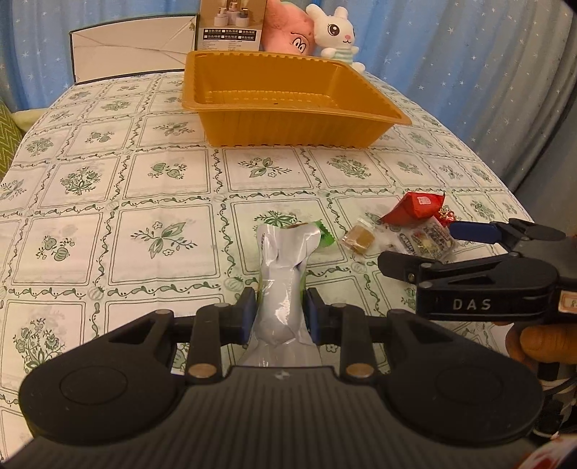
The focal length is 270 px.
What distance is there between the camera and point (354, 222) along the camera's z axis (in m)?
0.246

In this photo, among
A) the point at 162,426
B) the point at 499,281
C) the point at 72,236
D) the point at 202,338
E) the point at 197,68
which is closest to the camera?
the point at 162,426

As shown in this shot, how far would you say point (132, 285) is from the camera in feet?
0.545

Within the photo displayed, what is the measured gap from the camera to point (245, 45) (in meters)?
0.473

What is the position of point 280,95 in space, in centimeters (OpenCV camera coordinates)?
(-0.2, -21.8, 40.5)

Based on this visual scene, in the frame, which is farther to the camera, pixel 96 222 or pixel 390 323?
pixel 96 222

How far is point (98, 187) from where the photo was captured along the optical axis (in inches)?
8.61

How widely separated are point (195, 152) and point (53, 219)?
167 millimetres

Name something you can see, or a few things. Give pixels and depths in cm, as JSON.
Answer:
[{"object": "silver snack pouch", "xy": [283, 274], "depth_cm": 15.0}, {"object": "tablecloth", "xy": [108, 173], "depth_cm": 23.4}]

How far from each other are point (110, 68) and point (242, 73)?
296 mm

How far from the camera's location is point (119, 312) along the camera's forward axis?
0.494 ft

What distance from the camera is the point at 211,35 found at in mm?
436

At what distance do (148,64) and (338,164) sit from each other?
43.7 cm

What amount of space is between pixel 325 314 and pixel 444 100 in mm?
1060

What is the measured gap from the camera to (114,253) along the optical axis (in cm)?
17.9

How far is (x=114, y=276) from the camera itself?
0.547ft

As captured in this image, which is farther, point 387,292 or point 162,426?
point 387,292

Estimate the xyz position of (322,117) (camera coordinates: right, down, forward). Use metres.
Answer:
(0.045, -0.120, 0.273)
